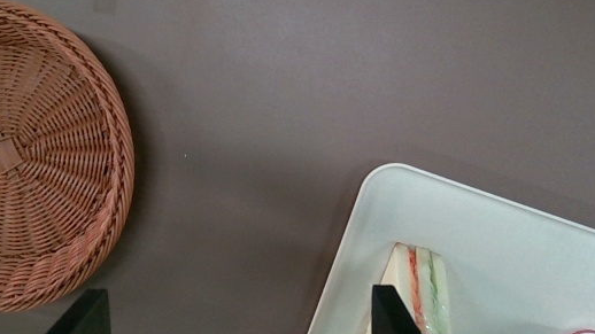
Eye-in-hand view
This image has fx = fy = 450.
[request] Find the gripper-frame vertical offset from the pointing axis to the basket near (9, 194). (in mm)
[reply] The TCP, moving up or down in the gripper's frame to center on the basket near (9, 194), needs to go 60 millimetres down.
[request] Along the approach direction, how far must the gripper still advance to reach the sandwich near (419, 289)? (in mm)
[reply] Approx. 216 millimetres.
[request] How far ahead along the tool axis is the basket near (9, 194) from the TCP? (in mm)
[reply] Still 282 millimetres.
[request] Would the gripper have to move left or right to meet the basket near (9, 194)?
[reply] Pretty sure it's left.
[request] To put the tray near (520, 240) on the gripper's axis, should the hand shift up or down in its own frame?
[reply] In the gripper's own frame, pointing straight at the tray near (520, 240) requires the gripper to move down.
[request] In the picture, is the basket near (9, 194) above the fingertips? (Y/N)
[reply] Y.
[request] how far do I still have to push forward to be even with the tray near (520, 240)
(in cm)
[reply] Looks like 24.0 centimetres.
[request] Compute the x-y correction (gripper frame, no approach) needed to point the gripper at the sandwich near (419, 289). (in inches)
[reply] It's 5.8 inches to the right and 5.0 inches down.
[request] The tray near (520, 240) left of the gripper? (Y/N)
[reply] N
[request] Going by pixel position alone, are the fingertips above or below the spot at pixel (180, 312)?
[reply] The fingertips appear above the spot at pixel (180, 312) in the 2D image.
